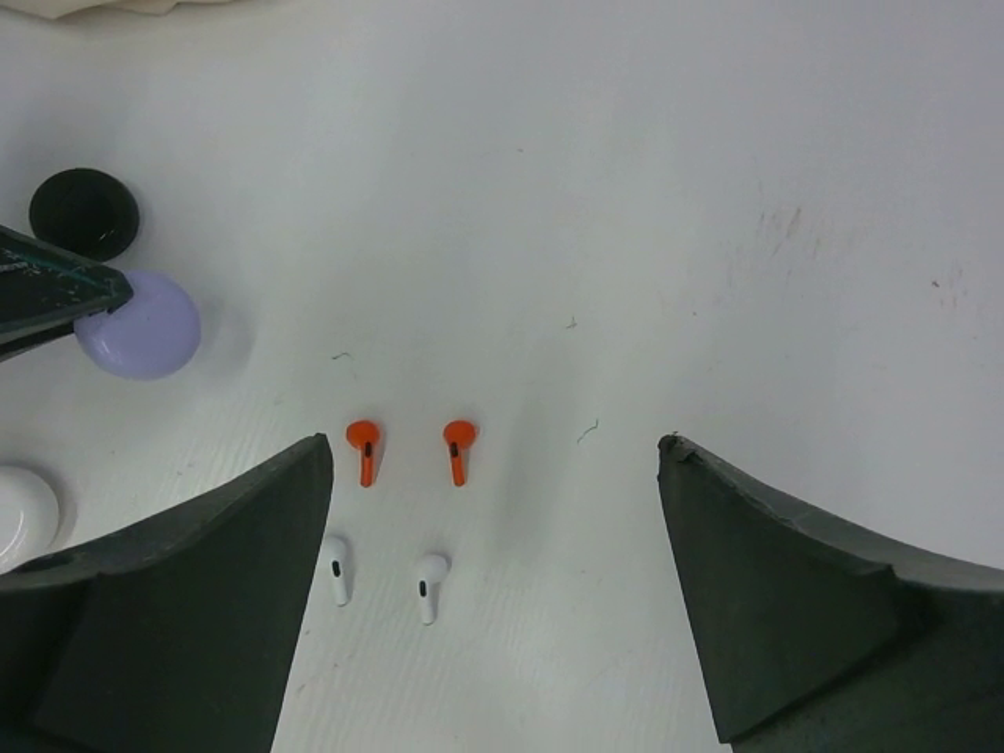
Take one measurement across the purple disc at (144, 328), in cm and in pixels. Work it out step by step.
True size ≈ 4.7 cm
Endpoints: (104, 369), (183, 290)
Size in pixels = √((183 − 104)² + (369 − 290)²) = 112 px
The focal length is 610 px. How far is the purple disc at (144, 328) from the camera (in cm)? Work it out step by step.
Distance from the camera = focal length × true size ÷ size in pixels = 610 × 4.7 ÷ 112 = 25.6 cm
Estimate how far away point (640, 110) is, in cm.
36.7
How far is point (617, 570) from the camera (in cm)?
31.3
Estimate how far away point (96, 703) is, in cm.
6.6
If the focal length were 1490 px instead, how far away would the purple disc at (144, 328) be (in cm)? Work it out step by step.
Distance from the camera = focal length × true size ÷ size in pixels = 1490 × 4.7 ÷ 112 = 62.5 cm
